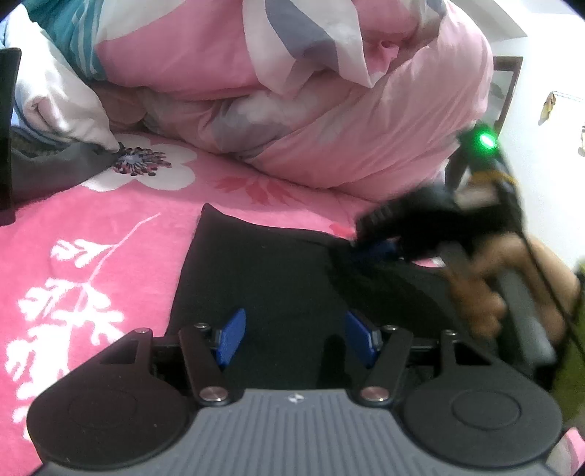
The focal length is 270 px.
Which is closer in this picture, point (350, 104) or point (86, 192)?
point (86, 192)

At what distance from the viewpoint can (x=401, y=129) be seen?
0.346 metres

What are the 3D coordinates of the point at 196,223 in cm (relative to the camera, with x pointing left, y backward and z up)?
(9.1, -24.5, 2.5)

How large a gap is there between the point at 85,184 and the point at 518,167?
2300 millimetres

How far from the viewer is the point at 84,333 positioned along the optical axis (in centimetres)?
10.4

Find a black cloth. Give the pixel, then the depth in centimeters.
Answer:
(278, 278), 19.8 centimeters

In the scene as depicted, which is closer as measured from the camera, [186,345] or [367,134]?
[186,345]

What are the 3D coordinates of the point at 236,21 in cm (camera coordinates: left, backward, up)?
(7.2, -25.2, 29.1)

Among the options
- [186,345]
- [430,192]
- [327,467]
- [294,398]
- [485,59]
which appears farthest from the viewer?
[485,59]

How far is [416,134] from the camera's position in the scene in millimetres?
361

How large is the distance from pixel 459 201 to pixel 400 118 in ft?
0.784

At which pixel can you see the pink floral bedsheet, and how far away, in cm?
[91,234], 16.7 cm

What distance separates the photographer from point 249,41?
26.0 centimetres

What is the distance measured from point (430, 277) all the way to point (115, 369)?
30.0cm

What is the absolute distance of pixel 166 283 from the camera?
0.163m

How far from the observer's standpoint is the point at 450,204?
0.503ft

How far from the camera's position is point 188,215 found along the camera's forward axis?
0.255 meters

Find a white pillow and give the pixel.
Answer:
[62, 99]

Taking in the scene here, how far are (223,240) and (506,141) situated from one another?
2.353 meters

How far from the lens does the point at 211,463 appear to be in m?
0.038
